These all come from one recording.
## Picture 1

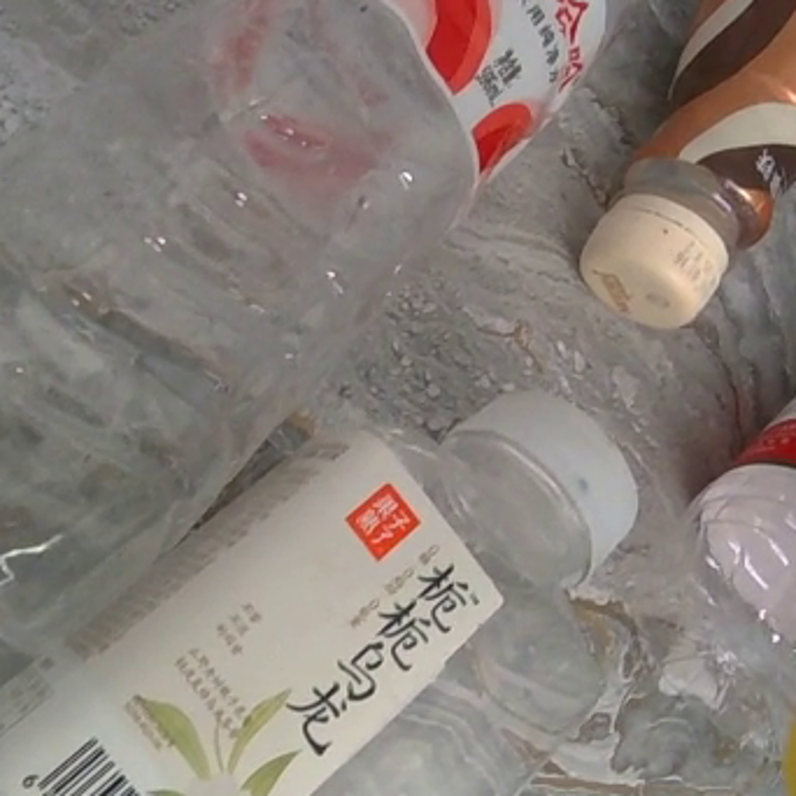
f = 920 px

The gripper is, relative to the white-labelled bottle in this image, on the right.
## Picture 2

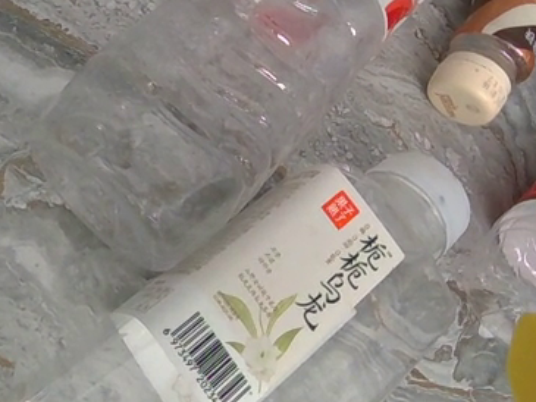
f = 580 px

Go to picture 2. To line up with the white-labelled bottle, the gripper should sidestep left.
